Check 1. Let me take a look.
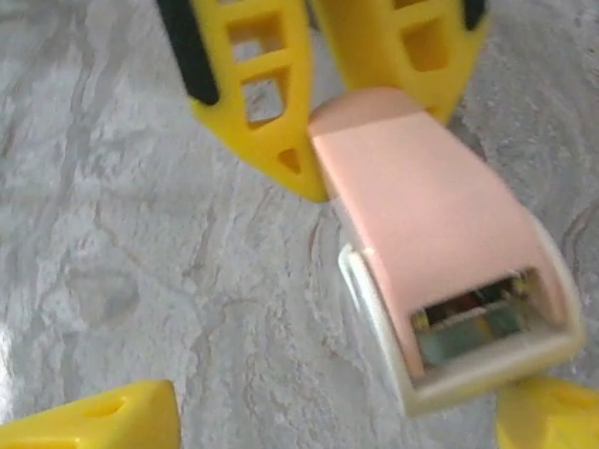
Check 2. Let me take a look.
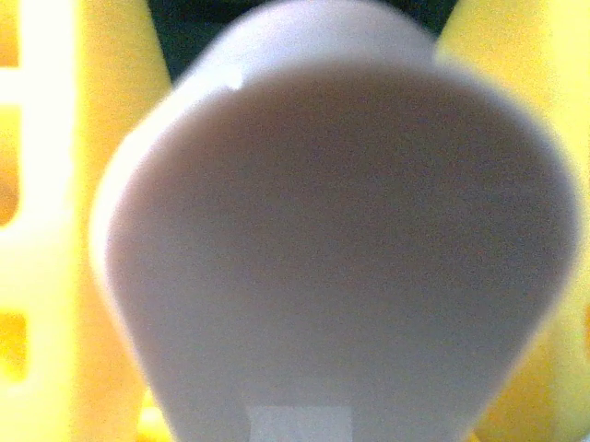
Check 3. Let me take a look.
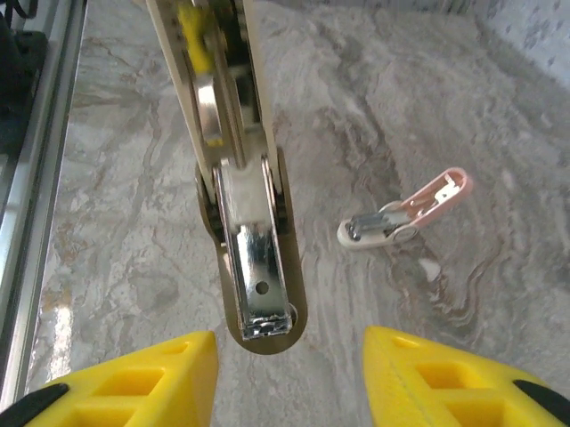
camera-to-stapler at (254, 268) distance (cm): 10.8
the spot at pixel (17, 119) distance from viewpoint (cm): 31.3
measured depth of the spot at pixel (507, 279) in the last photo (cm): 30.0
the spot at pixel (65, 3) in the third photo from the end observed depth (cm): 38.8
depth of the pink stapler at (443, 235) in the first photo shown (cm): 7.3
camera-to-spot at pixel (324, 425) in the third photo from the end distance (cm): 25.2
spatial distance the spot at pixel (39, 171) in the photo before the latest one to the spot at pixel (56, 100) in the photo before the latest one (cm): 0.6
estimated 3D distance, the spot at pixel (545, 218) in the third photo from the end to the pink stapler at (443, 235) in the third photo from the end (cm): 27.4
